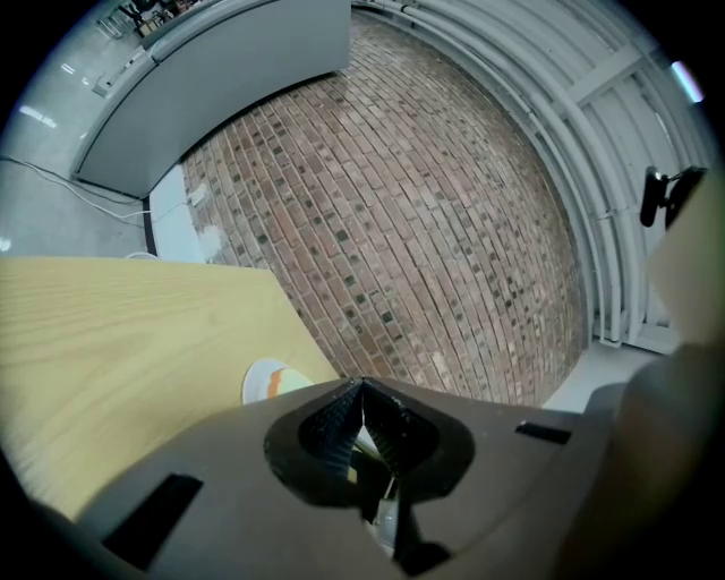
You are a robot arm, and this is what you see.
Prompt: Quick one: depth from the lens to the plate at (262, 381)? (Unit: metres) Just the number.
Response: 0.214

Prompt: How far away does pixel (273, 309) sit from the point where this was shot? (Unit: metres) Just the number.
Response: 0.385

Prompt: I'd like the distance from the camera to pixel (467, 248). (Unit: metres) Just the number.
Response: 0.715

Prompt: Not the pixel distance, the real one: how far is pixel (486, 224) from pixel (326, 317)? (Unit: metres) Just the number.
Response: 0.890

